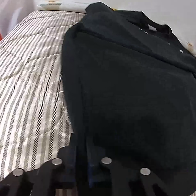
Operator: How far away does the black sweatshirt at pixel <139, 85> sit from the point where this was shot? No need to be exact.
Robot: 18 cm
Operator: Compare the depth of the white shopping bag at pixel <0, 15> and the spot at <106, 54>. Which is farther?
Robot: The white shopping bag at pixel <0, 15>
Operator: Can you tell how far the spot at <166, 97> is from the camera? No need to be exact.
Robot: 18 cm
